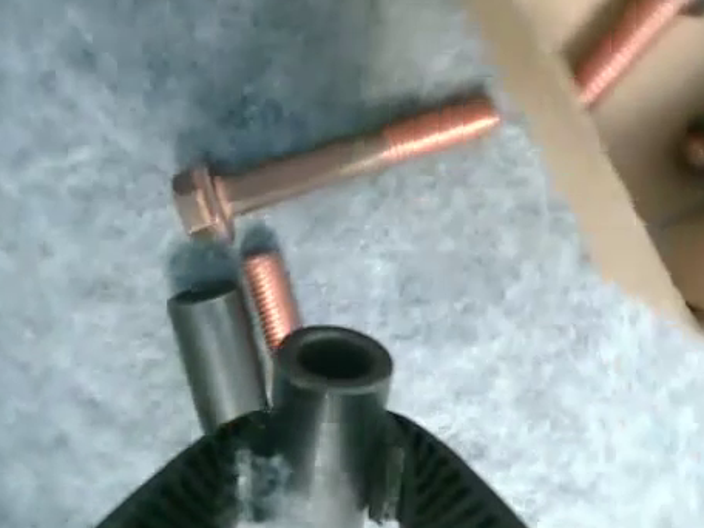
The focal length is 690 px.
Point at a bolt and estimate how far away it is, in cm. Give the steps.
Location: (210, 198)
Edge pixels: (178, 211), (478, 137)
Size in pixels = sqrt((478 - 178)**2 + (211 - 137)**2) = 309 px
Real size ~ 7.0 cm
Distance = focal length * real size / size in pixels = 690 * 7.0 / 309 = 15.6 cm
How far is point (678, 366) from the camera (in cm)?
18.4
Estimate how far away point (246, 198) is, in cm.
15.4
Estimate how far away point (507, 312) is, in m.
0.177
